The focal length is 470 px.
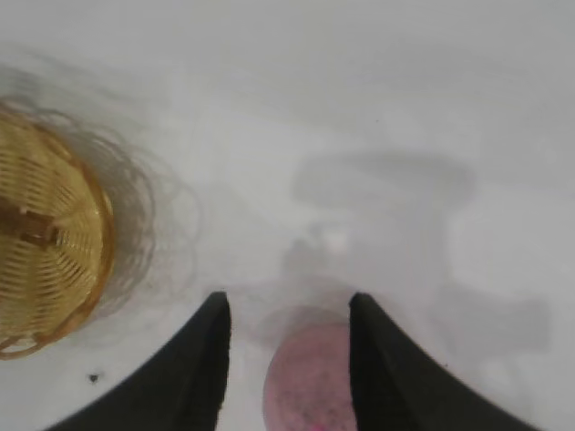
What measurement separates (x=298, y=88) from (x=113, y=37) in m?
0.120

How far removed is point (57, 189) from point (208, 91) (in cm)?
10.4

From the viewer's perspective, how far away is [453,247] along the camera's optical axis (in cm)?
23.7

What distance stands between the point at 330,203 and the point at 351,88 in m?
0.063

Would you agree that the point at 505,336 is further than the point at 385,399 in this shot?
Yes

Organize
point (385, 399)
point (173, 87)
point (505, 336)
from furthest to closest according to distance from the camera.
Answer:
point (173, 87) > point (505, 336) > point (385, 399)

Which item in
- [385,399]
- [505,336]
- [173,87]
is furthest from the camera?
[173,87]

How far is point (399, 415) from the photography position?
79 millimetres

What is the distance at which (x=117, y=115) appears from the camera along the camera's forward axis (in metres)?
0.281

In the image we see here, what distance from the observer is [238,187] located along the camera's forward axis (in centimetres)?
26.3

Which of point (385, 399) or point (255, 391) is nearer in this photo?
point (385, 399)

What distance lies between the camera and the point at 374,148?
0.248 meters

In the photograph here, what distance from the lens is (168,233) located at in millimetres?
270

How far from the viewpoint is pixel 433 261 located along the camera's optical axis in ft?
0.784

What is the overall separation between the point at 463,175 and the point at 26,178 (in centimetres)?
24.2

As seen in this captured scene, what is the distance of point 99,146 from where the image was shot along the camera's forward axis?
0.283 m

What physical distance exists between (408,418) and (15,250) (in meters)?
0.256

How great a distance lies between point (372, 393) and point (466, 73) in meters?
0.195

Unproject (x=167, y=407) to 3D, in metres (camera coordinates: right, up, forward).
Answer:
(-0.018, -0.029, 0.071)

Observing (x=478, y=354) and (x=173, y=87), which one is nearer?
(x=478, y=354)

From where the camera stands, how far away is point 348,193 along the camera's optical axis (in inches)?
9.83

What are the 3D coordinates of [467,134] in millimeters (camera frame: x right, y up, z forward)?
(92, 42, 239)

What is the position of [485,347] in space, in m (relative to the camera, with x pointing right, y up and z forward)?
(0.097, -0.065, 0.232)
